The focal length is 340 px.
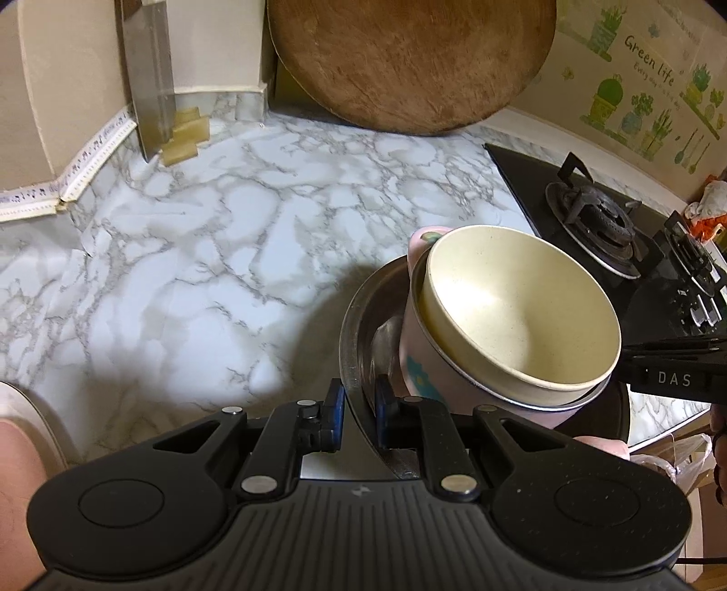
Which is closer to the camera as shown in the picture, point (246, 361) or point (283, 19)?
point (246, 361)

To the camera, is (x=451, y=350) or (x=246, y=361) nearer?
(x=451, y=350)

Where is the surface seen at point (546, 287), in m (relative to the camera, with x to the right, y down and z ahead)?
(0.109, -0.009, 0.177)

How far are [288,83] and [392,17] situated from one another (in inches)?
7.88

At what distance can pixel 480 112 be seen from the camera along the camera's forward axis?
1.397 feet

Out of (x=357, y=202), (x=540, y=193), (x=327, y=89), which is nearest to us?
(x=357, y=202)

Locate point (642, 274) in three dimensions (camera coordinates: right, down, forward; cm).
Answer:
(40.7, -4.0, 36.2)

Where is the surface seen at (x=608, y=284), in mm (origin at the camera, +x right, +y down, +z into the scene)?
(313, -22, 345)

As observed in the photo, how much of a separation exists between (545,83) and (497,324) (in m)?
0.589

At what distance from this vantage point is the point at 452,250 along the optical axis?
0.169m

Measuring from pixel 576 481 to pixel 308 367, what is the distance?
190 millimetres

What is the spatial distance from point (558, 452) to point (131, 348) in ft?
0.828

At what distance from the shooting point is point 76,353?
18.7 cm

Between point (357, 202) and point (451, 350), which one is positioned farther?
point (357, 202)

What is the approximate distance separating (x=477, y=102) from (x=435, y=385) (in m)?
0.450

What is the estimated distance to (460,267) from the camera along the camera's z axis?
0.575 feet

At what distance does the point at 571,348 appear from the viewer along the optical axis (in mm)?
161

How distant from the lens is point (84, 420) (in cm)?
16.3

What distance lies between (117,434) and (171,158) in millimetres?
303

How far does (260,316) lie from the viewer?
24.1 cm

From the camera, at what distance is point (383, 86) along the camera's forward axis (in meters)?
0.383

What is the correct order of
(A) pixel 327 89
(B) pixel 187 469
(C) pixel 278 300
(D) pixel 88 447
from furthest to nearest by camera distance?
(A) pixel 327 89, (C) pixel 278 300, (D) pixel 88 447, (B) pixel 187 469

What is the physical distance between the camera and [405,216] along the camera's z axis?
339mm
